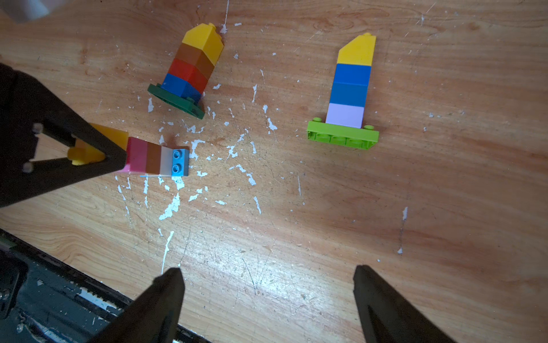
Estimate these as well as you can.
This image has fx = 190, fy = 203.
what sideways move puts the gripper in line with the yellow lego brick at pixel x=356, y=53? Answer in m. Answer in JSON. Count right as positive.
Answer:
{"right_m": 0.085}
